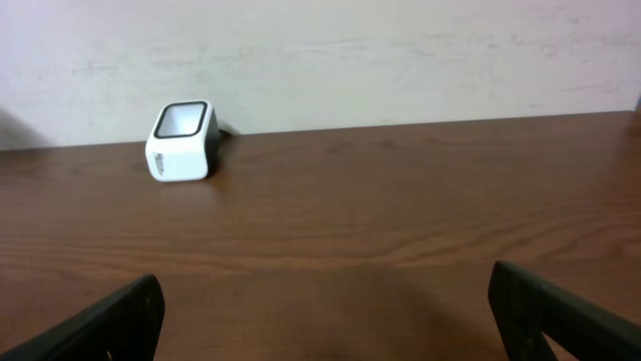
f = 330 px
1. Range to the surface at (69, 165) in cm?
56.5
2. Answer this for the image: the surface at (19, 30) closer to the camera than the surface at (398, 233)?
no
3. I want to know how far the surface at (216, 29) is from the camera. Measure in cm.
53.4
